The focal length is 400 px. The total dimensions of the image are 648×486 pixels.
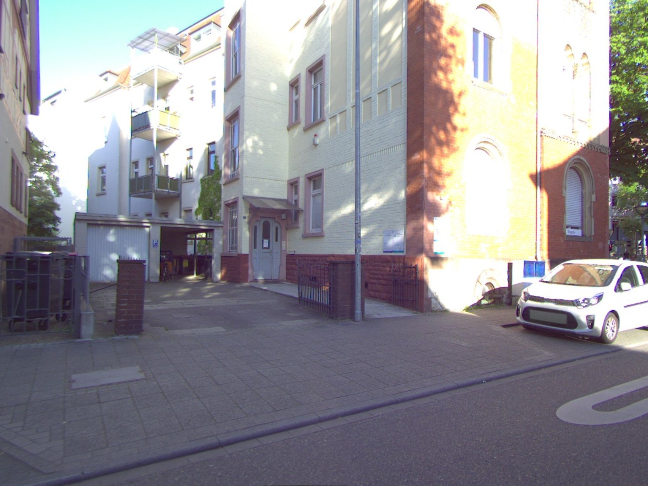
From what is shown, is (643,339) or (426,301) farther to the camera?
(426,301)

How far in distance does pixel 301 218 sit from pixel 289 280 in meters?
2.33

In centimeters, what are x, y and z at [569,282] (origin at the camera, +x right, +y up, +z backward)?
(475, -73, -798)

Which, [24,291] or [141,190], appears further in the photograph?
[141,190]

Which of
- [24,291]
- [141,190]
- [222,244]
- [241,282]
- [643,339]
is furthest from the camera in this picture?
[141,190]

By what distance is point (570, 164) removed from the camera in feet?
47.7

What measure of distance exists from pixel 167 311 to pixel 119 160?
26323mm

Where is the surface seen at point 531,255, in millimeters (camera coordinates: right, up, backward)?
(6538, -385, -12920)

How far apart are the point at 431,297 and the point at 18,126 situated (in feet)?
52.7

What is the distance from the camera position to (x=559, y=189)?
13.6 metres

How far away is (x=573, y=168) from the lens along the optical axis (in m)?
14.7

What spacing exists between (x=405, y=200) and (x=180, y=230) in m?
15.1

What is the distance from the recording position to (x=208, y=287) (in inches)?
484

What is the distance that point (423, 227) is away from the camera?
10314 millimetres

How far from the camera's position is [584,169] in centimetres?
1461

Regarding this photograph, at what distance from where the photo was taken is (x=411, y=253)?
34.3 feet

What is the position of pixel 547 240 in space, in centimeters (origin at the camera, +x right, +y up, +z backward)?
(724, 8, -1331)

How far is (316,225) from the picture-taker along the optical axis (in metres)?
14.7

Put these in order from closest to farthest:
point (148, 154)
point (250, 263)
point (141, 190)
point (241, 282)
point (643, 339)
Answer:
point (643, 339), point (241, 282), point (250, 263), point (141, 190), point (148, 154)

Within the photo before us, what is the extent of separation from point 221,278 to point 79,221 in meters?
5.51

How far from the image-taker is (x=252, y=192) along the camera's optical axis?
1566 centimetres

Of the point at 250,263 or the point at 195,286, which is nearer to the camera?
the point at 195,286

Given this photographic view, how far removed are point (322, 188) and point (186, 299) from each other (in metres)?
6.34
